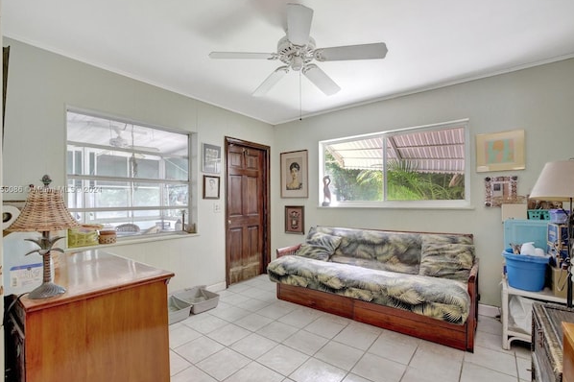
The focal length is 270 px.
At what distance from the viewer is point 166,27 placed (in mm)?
2003

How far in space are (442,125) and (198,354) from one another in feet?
11.4

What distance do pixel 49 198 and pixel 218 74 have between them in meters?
2.08

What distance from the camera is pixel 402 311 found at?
2.45 meters

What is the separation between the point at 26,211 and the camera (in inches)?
43.8

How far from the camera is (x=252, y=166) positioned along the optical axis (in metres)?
4.35

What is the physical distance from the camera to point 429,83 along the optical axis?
9.92 ft

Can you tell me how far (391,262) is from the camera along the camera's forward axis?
3.14 metres

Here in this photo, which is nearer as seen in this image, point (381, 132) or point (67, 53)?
point (67, 53)

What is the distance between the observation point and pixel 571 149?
2.47m

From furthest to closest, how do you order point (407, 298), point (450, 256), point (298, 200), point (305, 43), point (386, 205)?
point (298, 200)
point (386, 205)
point (450, 256)
point (407, 298)
point (305, 43)

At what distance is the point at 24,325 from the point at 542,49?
13.0ft

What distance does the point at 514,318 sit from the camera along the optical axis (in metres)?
2.23

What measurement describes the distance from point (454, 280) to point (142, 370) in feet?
8.60

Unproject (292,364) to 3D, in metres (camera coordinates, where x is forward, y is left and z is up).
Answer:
(2.03, -0.04, -1.32)

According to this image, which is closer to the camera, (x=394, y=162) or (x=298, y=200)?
(x=394, y=162)

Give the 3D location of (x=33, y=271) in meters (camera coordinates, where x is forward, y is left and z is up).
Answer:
(1.19, 1.14, -0.36)

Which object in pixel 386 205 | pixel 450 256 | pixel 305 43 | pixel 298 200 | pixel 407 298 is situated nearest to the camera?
pixel 305 43

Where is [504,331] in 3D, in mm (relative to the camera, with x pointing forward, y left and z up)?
(2189, -1778, -1150)

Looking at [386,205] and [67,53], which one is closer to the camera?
[67,53]

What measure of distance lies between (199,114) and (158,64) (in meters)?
0.93

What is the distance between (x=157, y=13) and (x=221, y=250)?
280cm

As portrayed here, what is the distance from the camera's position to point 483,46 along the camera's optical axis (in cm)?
229
